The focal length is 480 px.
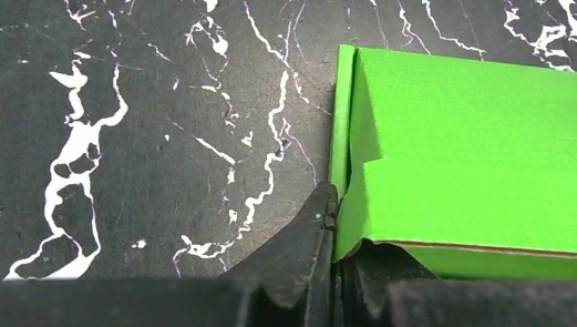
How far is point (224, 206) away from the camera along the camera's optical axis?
176 mm

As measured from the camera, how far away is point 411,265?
0.283 feet

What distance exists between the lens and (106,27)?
0.647 ft

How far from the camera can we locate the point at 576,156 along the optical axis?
108mm

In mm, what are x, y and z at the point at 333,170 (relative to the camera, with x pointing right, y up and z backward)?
(15, -2, -158)

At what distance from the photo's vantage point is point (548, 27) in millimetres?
203

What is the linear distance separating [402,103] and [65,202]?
0.12 meters

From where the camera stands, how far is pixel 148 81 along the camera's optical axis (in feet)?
0.62

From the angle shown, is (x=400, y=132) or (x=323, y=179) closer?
(x=400, y=132)

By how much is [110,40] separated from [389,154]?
0.454 feet

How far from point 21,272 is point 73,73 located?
0.241 feet

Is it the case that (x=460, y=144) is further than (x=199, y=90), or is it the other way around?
(x=199, y=90)

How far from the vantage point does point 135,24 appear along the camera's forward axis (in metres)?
0.20

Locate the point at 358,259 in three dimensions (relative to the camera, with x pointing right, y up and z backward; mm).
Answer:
(13, -18, -91)

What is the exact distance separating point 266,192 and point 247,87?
0.04 metres

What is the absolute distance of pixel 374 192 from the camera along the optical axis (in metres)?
0.09

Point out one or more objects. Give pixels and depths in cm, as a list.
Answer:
- paper box (537, 160): 10.5 cm

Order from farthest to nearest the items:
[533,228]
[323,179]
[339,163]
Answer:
[323,179] > [339,163] > [533,228]
